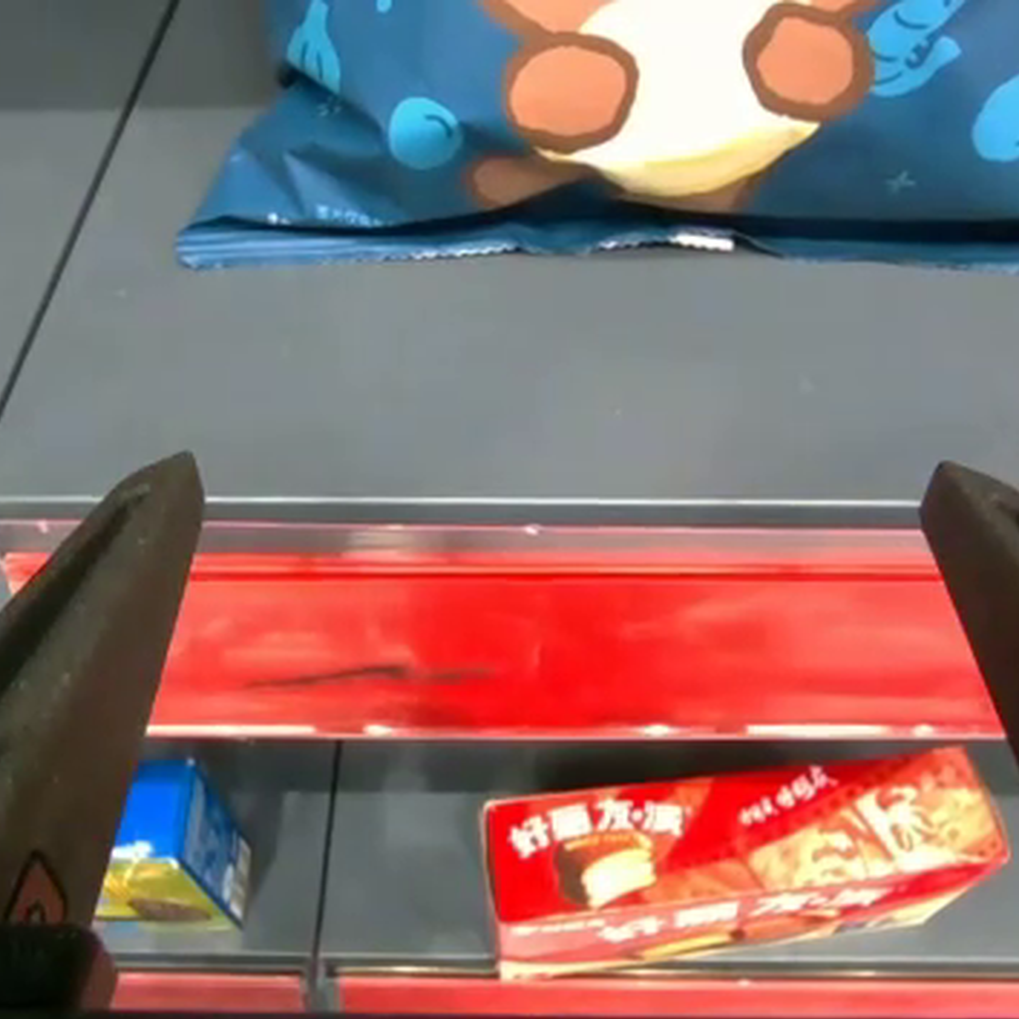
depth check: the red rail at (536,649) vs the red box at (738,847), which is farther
the red box
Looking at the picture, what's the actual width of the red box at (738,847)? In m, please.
approximately 0.084 m
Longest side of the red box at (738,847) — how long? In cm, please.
approximately 23.7 cm
